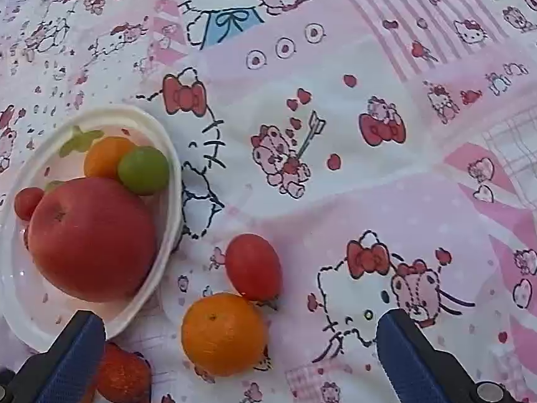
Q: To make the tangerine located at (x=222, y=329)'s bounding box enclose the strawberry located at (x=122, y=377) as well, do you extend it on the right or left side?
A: left
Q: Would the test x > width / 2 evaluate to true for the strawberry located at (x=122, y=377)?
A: no
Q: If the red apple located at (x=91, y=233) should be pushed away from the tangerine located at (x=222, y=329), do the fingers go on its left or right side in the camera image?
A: right
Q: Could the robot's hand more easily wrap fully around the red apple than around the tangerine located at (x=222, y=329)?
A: no
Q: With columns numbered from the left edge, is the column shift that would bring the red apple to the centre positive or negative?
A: positive
